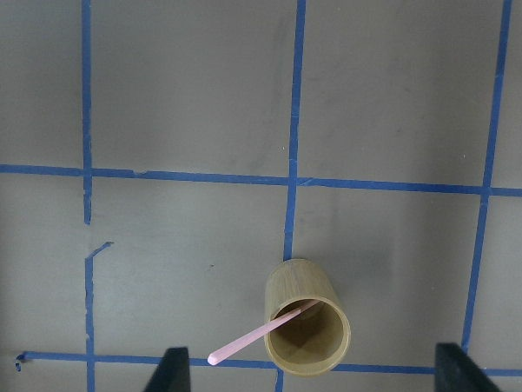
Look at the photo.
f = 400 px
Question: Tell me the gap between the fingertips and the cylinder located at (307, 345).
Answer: 29.1 cm.

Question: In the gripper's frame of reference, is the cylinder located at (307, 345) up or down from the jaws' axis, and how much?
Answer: Down 12.0 cm.

